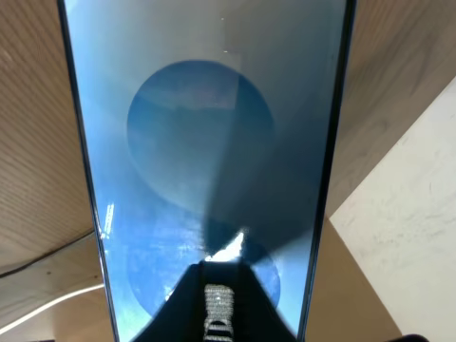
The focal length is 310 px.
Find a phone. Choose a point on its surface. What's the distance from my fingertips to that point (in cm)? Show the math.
Where the fingertips would meet: at (218, 280), depth ≈ 9.5 cm
Phone: at (207, 77), depth ≈ 8.5 cm
Ahead = object depth - fingertip depth = 8.5 - 9.5 = -1.0 cm
Right of the fingertips ≈ -0.3 cm
Down from the fingertips ≈ -6.0 cm
Straight-line distance = √(ahead² + right² + down²) = √((-1.0)² + (-0.3)² + (-6.0)²) = 6.1 cm
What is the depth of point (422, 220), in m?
0.534
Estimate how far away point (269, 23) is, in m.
0.079
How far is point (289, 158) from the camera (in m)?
0.093
